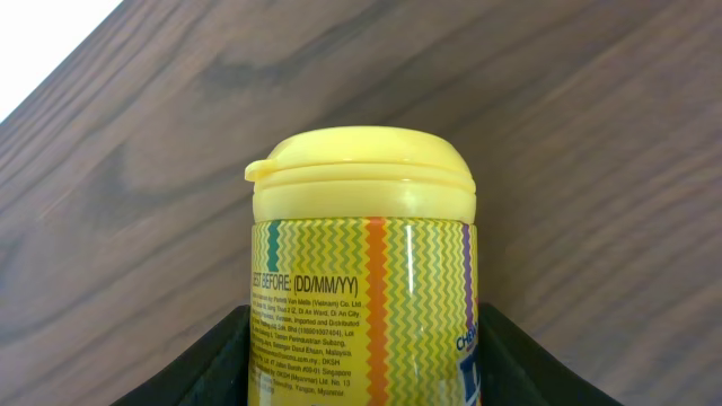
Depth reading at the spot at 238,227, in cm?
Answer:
14.0 centimeters
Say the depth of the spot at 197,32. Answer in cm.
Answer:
15.7 centimeters
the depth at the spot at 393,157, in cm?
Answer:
7.0 centimeters
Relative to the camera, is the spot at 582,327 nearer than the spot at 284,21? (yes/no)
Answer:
yes
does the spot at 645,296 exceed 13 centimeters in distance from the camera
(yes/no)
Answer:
no
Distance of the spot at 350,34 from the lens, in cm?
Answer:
13.4 centimeters
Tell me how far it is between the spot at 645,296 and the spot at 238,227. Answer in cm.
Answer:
13.1 centimeters
